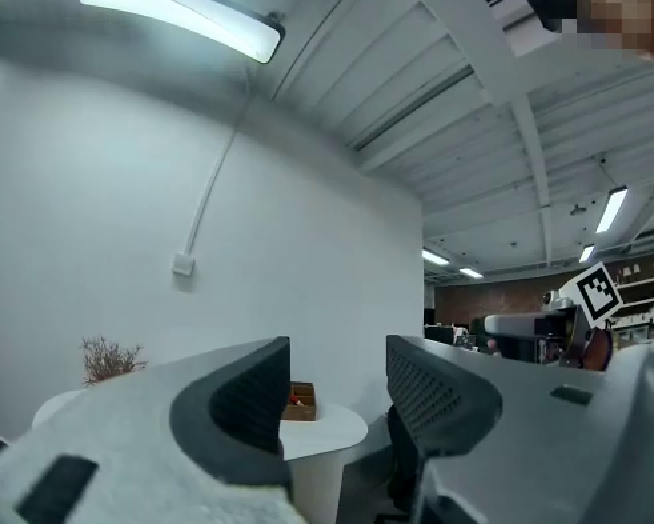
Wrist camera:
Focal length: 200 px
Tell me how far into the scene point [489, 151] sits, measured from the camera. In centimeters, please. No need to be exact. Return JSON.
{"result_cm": 128}
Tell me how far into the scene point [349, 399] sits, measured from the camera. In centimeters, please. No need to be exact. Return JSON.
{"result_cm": 127}
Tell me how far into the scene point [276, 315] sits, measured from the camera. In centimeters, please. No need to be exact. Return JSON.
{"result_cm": 109}
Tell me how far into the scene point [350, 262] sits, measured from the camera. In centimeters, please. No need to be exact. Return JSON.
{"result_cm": 143}
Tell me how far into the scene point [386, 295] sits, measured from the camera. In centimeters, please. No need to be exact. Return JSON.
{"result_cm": 160}
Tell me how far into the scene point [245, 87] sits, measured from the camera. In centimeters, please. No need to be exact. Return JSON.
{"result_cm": 107}
